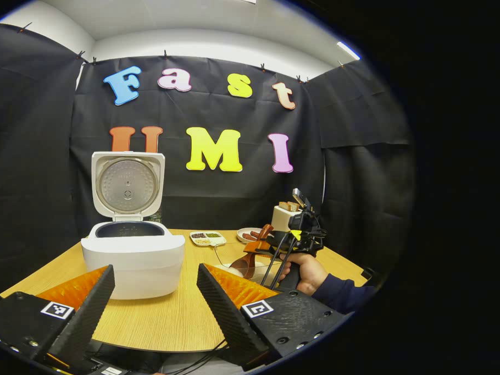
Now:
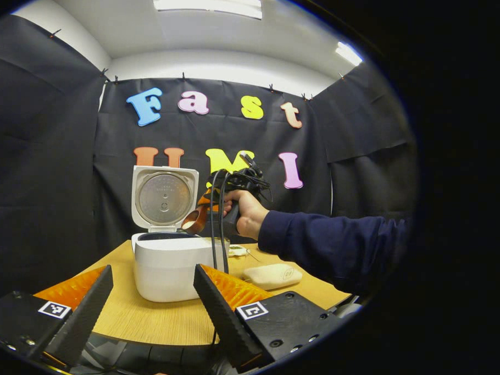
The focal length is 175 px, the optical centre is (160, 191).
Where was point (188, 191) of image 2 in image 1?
[154, 177]
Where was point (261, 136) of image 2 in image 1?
[249, 115]
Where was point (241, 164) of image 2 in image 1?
[225, 143]
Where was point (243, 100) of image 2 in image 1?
[230, 78]
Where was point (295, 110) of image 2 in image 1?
[289, 91]
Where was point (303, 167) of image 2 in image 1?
[294, 150]
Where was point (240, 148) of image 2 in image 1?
[225, 127]
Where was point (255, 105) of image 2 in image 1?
[243, 84]
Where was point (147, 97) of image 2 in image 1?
[125, 76]
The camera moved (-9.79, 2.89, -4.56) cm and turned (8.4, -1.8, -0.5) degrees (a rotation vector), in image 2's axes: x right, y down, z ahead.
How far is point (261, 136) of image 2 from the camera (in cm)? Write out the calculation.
Same point in image 1: (249, 115)
Lens distortion: too large to triangulate
Depth by eye ≈ 98.0 cm
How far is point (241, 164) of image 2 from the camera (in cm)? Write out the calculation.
Same point in image 1: (225, 143)
Lens distortion: too large to triangulate
Depth by eye ≈ 99.4 cm
